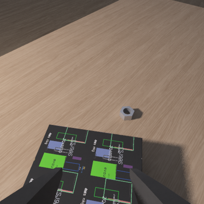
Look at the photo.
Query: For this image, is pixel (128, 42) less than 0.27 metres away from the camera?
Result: No.
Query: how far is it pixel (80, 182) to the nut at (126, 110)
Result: I'd say 190 millimetres.
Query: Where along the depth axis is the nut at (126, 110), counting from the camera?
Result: About 392 millimetres.
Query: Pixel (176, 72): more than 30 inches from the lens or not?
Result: No.
